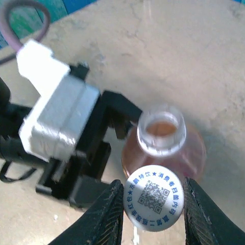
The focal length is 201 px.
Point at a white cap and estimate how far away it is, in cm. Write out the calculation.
Location: (153, 198)
Endpoints: (150, 231), (157, 165)
Size in pixels = sqrt((157 - 150)**2 + (231 - 165)**2) = 66 px
Actual size ~ 2.8 cm
Distance = focal length * actual size / size in pixels = 201 * 2.8 / 66 = 8.5 cm
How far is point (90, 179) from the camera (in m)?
0.146
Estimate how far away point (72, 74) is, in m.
0.123
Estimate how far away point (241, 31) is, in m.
0.452
